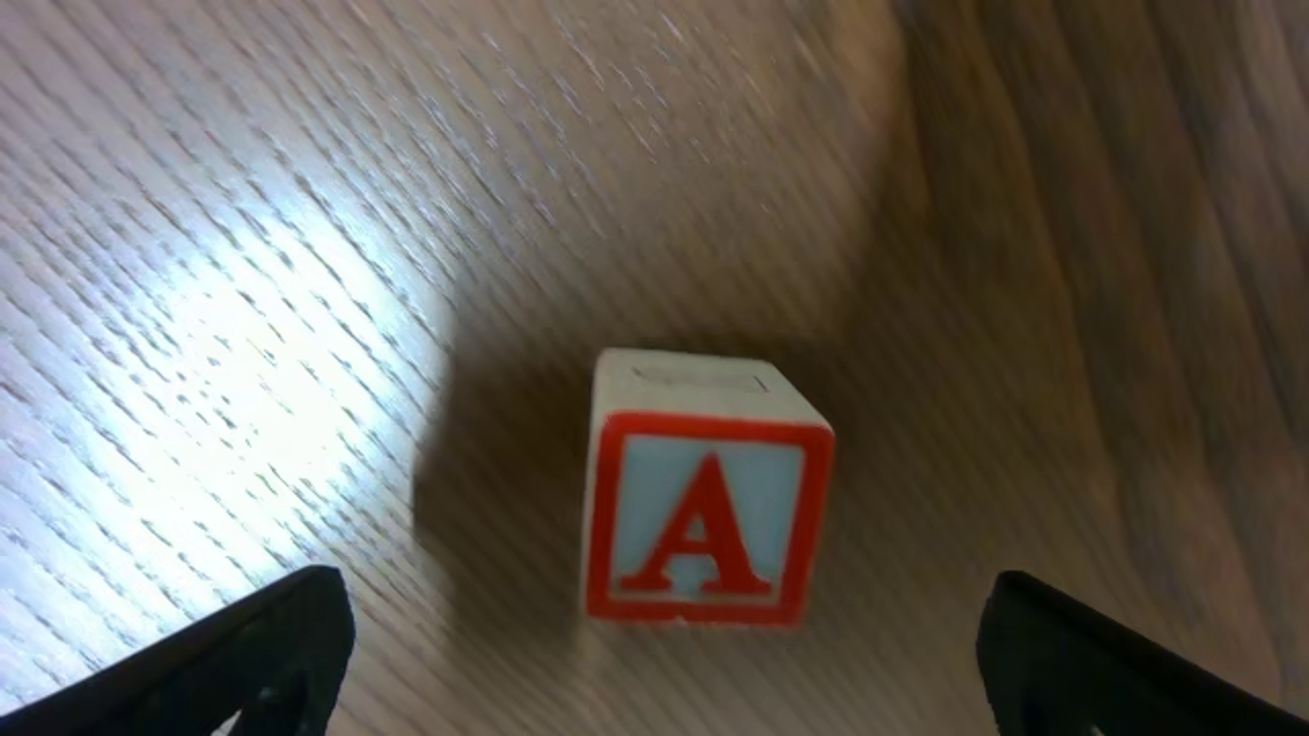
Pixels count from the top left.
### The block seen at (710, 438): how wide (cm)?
roughly 3.0 centimeters

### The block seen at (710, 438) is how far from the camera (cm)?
roughly 8.2 centimeters

